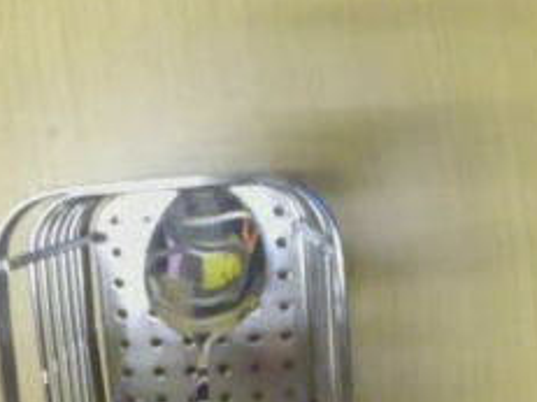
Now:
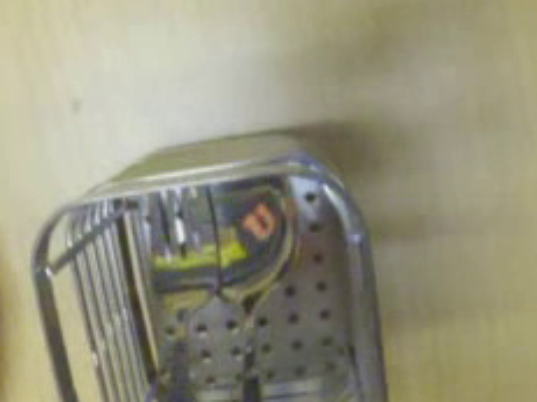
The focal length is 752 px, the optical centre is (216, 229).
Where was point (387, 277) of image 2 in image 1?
[357, 334]
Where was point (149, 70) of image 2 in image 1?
[130, 107]
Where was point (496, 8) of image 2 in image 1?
[480, 68]
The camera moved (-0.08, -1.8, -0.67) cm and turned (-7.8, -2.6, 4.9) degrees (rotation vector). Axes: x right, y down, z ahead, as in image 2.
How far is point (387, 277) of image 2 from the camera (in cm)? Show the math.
Match in image 1: (357, 334)
Lens distortion: too large to triangulate
Estimated depth ≈ 26.8 cm
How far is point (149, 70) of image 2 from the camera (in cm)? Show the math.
Match in image 1: (130, 107)
Lens distortion: too large to triangulate
Estimated depth ≈ 26.0 cm
